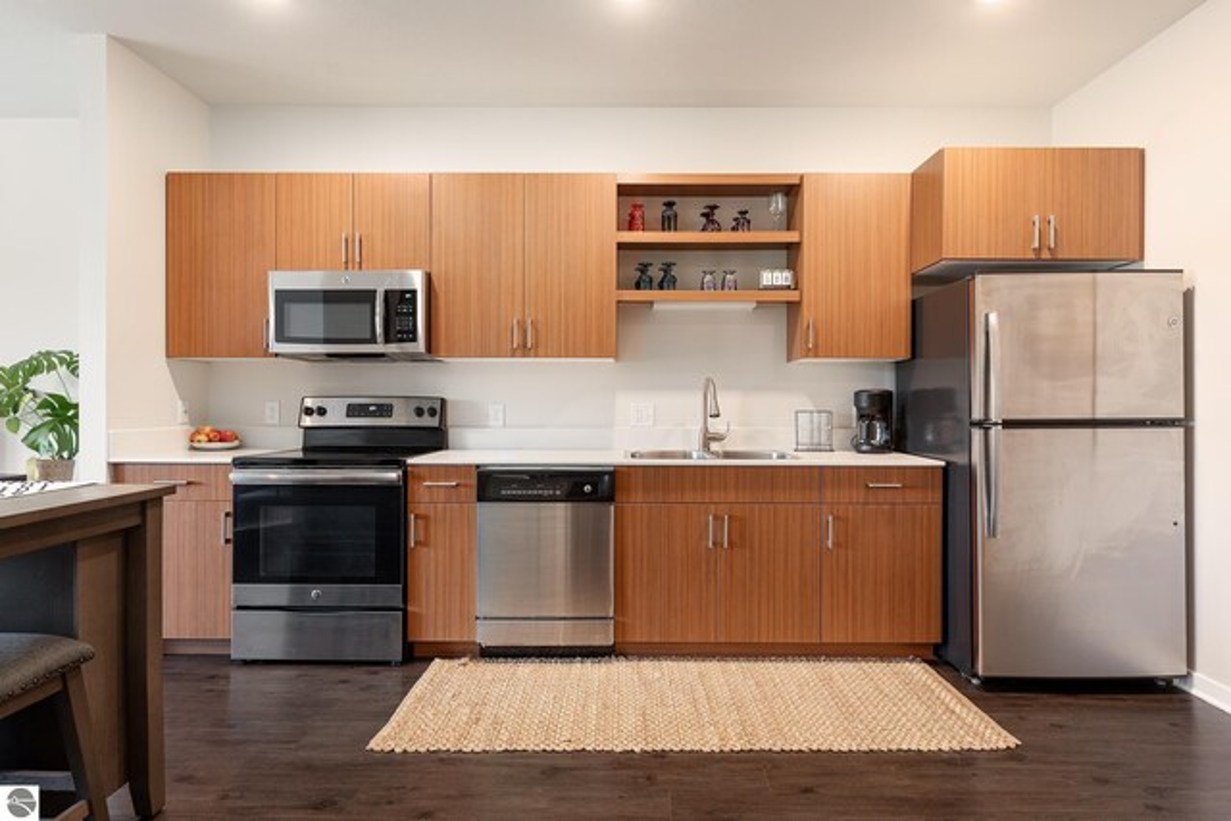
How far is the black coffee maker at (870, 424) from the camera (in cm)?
349.4
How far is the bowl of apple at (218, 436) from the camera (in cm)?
355.1
